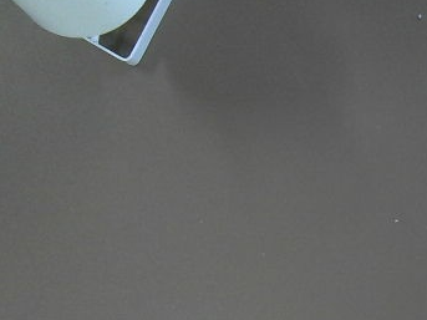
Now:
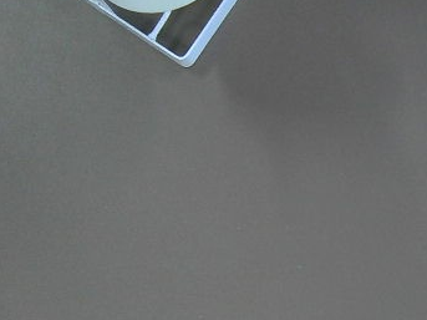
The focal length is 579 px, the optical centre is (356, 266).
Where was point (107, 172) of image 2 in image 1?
[69, 175]
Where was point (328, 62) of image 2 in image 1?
[273, 49]
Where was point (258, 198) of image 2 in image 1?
[217, 191]
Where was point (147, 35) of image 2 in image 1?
[89, 40]
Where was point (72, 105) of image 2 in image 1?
[26, 111]
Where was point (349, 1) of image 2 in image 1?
out of view
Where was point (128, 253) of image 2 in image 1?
[99, 252]
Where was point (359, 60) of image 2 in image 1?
[304, 45]
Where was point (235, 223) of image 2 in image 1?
[198, 217]
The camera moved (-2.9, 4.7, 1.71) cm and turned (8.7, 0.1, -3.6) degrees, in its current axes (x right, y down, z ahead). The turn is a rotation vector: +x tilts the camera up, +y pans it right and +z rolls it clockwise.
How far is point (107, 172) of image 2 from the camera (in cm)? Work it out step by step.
Match in image 1: (69, 175)
Lens distortion: small
With the camera's turn undone = (69, 175) rotated by (-8.7, -0.1, 3.6) degrees = (75, 246)
Parallax in y = 246 − 172 = 74 px
Pixels from centre = 246 − 266 = -20 px
Depth = (focal length × move down − pixels from centre × move ahead) ÷ parallax = (579 × 4.7 − (-20) × 1.71) ÷ 74 = (2721.3 − (-34.2)) ÷ 74 = 2755.5 ÷ 74 = 37.2 cm
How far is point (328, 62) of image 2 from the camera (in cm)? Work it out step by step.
Match in image 1: (273, 49)
Lens distortion: small
With the camera's turn undone = (273, 49) rotated by (-8.7, -0.1, 3.6) degrees = (286, 140)
Parallax in y = 140 − 62 = 78 px
Pixels from centre = 140 − 266 = -126 px
Depth = (focal length × move down − pixels from centre × move ahead) ÷ parallax = (579 × 4.7 − (-126) × 1.71) ÷ 78 = (2721.3 − (-215.46)) ÷ 78 = 2936.76 ÷ 78 = 37.7 cm
